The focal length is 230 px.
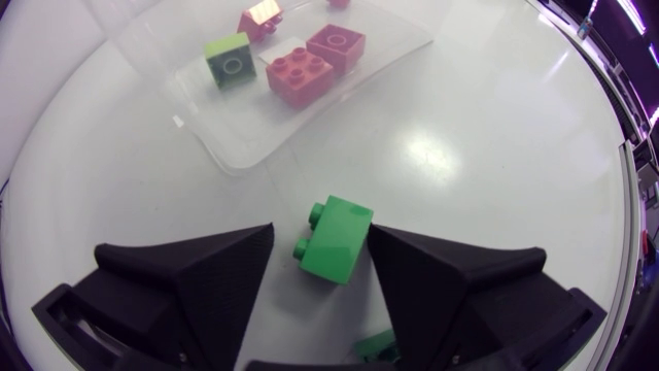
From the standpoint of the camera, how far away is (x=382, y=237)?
0.089 meters

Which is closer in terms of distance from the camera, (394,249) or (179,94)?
(394,249)

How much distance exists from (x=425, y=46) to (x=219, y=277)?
9.20 inches

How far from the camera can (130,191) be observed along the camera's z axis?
125mm

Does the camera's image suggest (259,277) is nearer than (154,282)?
No

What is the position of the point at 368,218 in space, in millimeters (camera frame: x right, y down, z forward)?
(19, 20, 88)

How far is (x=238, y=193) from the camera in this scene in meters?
0.125

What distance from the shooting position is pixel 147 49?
0.202 m

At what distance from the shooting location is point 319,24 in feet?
0.643

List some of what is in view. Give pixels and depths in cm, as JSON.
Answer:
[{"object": "green duplo brick", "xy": [335, 242], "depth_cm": 8.4}, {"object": "darker red brick", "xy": [337, 42], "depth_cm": 14.6}, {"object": "small lime brick", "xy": [229, 60], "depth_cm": 13.7}, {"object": "red four-stud brick", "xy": [300, 74], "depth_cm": 13.3}]

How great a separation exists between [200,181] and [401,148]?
12.4 cm

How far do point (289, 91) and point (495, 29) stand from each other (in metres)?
0.337

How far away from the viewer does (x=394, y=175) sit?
129 mm

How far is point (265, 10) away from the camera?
0.154m

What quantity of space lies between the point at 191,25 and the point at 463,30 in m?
0.335

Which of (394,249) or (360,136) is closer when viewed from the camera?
(394,249)

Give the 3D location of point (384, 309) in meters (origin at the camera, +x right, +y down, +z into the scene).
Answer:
(0.032, 0.070, 0.098)

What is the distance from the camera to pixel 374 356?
71 mm
